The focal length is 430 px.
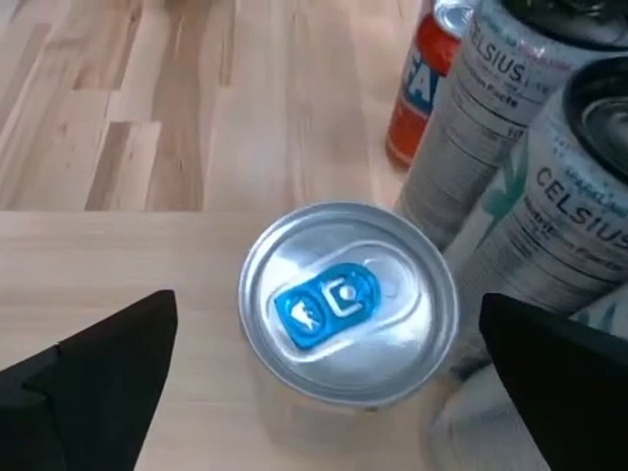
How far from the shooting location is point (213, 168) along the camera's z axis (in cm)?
34.2

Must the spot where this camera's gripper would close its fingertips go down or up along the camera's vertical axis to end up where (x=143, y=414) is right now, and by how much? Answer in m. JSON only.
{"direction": "down", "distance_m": 0.018}

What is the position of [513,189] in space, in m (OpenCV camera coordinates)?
(0.059, -0.014, 0.128)

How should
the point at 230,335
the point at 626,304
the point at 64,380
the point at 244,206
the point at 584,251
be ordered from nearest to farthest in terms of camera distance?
the point at 64,380 < the point at 626,304 < the point at 584,251 < the point at 230,335 < the point at 244,206

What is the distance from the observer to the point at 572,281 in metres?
0.123

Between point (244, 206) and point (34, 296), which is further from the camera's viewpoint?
point (244, 206)

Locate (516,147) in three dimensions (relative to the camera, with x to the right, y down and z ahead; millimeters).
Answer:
(61, -27, 129)

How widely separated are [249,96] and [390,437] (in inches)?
12.05

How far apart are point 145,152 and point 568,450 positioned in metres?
0.343

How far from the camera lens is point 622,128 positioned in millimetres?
108

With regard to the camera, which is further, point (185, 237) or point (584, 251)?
point (185, 237)

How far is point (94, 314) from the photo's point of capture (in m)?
0.229

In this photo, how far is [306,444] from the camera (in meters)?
0.206

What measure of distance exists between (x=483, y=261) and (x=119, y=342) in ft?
0.395

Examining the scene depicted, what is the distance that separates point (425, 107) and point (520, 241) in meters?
0.192

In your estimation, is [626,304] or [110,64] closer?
[626,304]

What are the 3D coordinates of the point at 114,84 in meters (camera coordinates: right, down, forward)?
(-0.185, -0.140, 0.383)

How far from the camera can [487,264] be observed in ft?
0.487

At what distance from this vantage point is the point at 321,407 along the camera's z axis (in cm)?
21.6

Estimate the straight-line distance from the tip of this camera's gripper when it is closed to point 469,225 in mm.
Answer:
73

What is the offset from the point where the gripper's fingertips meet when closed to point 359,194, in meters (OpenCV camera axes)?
(0.029, -0.051, 0.231)

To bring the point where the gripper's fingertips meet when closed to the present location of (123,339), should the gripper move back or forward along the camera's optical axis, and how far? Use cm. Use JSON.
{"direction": "back", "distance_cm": 3.3}

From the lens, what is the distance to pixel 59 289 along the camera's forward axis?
0.769 feet

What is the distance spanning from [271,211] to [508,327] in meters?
0.244

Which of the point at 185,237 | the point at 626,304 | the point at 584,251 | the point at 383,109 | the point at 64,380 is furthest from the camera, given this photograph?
the point at 383,109

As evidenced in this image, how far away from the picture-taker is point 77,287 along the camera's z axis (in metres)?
0.236

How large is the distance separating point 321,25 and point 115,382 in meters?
0.456
